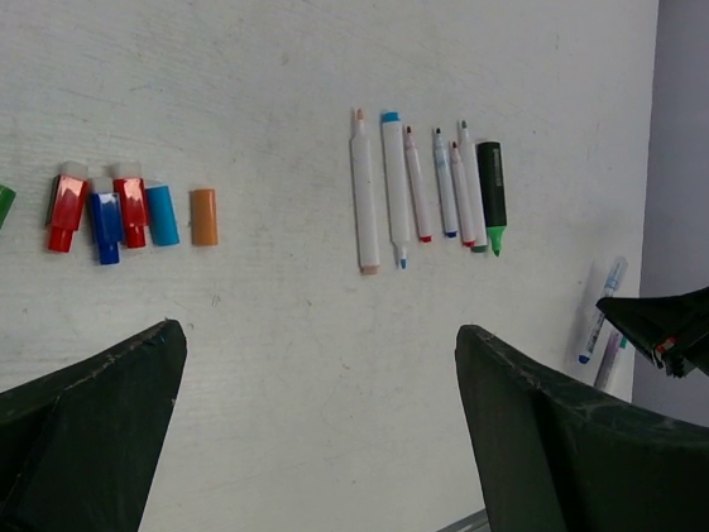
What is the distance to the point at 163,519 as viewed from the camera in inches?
10.34

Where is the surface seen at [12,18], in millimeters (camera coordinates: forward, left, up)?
(209, 148, 107)

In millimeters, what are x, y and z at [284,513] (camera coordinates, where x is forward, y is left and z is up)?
(317, 45, -162)

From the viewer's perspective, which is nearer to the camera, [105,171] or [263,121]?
[105,171]

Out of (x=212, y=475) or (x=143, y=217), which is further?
(x=212, y=475)

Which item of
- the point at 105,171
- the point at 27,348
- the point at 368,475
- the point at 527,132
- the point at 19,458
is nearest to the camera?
the point at 19,458

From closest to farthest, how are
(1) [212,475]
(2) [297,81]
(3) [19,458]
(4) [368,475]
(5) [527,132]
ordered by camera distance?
1. (3) [19,458]
2. (1) [212,475]
3. (2) [297,81]
4. (4) [368,475]
5. (5) [527,132]

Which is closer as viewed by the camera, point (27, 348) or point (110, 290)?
point (27, 348)

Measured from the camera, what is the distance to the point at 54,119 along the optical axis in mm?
221

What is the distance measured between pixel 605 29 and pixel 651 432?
663 millimetres

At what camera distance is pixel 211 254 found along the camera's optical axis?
10.86 inches

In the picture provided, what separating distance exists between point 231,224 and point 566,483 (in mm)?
237

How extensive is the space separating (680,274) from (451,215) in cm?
50.1

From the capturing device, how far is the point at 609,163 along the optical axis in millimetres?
624

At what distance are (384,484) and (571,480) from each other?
33.3cm

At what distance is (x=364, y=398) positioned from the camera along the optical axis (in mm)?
361

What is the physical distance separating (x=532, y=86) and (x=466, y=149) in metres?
0.14

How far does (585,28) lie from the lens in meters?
0.56

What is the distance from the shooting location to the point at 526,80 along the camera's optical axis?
485mm

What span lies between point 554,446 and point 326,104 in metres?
0.28

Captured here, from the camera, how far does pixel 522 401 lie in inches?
3.79

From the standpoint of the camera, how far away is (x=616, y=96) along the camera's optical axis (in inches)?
24.62

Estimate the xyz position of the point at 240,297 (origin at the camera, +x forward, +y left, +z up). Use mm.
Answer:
(289, 67, -19)
